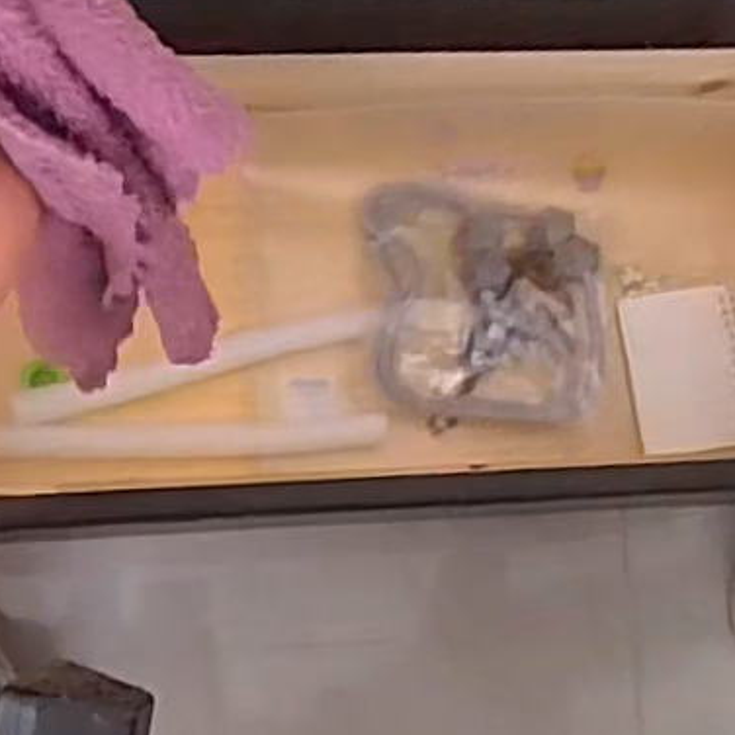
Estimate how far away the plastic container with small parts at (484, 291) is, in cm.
72.1
